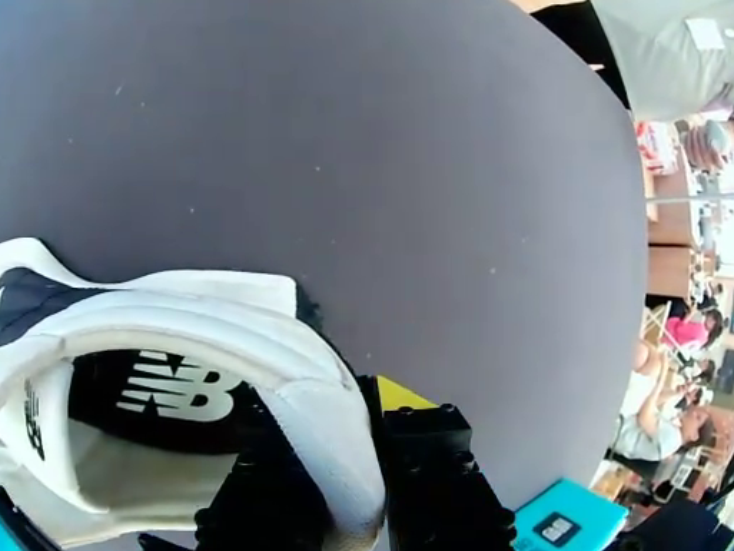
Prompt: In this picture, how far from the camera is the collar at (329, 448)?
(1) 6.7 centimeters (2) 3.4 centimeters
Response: (1) 6.7 centimeters

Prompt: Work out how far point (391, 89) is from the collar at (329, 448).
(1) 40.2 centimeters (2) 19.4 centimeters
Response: (2) 19.4 centimeters

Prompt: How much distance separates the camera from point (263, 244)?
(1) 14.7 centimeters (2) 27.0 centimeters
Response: (1) 14.7 centimeters

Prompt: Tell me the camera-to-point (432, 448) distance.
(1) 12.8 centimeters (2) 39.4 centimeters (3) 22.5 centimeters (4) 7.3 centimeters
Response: (4) 7.3 centimeters

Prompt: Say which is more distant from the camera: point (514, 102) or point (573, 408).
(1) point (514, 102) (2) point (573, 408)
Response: (2) point (573, 408)

